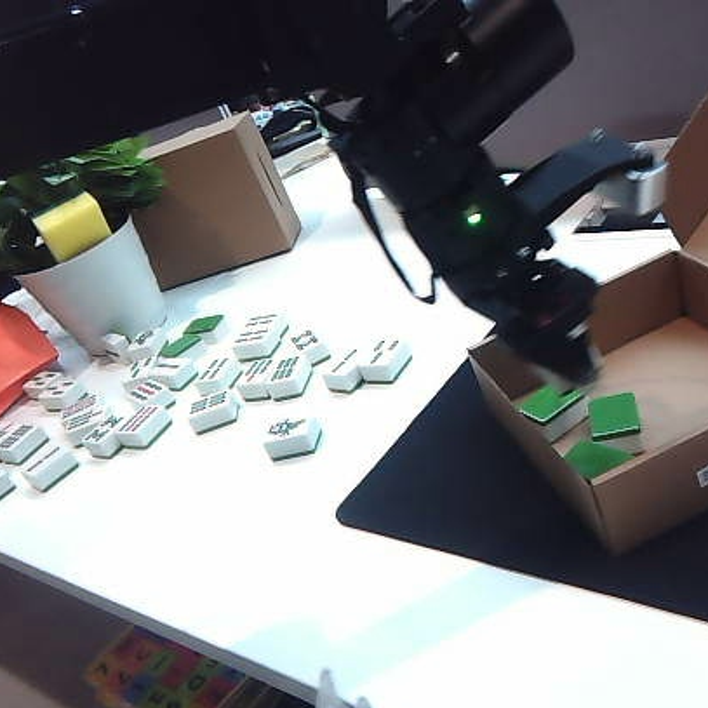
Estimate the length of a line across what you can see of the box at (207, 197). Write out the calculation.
True size ≈ 18.1 cm
Opposite edges: (184, 135), (233, 265)
Size in pixels = √((233 − 184)² + (265 − 135)²) = 139 px
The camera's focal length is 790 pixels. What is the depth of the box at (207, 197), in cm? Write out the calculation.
Distance from the camera = focal length × true size ÷ size in pixels = 790 × 18.1 ÷ 139 = 102.9 cm
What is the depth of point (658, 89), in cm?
82.9
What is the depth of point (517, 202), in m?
0.416
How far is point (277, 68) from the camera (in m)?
0.352
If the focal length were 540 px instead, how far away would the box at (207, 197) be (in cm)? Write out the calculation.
Distance from the camera = focal length × true size ÷ size in pixels = 540 × 18.1 ÷ 139 = 70.3 cm
